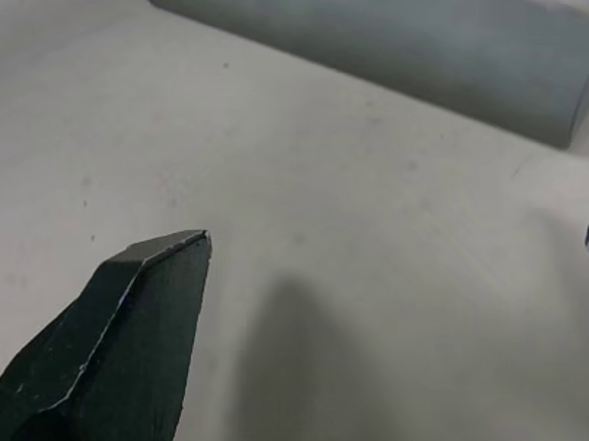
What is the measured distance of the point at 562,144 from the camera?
13.5 centimetres

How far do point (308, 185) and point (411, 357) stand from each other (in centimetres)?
5.0

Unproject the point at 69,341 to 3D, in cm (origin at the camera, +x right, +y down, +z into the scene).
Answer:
(-2.5, 1.3, 6.5)

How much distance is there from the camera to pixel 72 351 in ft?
0.210

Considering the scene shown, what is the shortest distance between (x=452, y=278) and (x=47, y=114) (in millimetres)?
123

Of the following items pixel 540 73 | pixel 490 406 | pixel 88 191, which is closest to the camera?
pixel 490 406

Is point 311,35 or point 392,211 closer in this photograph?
point 392,211

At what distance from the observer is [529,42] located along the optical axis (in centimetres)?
12.7

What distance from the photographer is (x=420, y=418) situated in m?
0.104

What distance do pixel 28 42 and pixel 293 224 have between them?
0.124 metres

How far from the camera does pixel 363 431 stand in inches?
4.09

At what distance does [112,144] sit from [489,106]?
99mm

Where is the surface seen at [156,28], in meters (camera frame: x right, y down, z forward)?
(-0.046, -0.064, 0.192)

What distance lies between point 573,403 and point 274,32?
0.124 metres

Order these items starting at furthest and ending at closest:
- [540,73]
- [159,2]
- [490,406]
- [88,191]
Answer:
1. [159,2]
2. [88,191]
3. [540,73]
4. [490,406]

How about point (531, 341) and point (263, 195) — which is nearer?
point (531, 341)

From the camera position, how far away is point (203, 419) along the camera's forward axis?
0.108m

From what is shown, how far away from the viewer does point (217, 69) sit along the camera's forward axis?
0.174 m

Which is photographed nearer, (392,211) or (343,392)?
(343,392)

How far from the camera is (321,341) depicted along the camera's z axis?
0.115m

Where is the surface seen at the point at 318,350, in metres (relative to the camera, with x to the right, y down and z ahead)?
(0.005, 0.025, 0.114)

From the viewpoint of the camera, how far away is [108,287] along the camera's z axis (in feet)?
0.240

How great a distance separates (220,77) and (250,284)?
0.073 m
